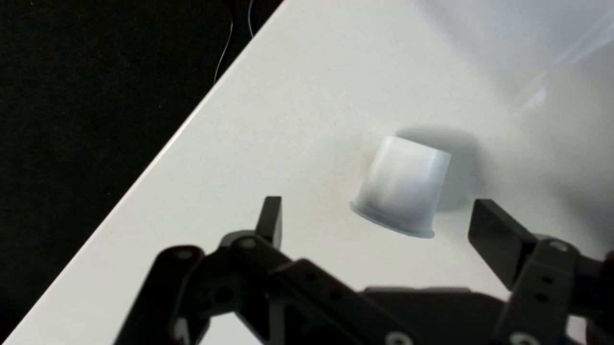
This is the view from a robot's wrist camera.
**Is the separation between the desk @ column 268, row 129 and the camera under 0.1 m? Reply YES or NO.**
NO

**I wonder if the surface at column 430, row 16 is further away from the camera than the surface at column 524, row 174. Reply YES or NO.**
NO

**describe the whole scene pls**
A small white cup-shaped object sits on a white surface, casting a soft shadow. Black gripper fingers reach in from the bottom of the frame on either side of it. Past the edge of the surface, the upper left is very dark, with a couple of thin cables visible.

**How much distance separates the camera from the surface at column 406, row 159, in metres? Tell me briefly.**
0.19 m from the camera.

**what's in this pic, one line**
A black robot gripper is positioned around a small white cup-like object on a white tabletop.

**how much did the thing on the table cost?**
Can't tell from a photo.

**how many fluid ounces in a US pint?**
16 US fluid ounces.

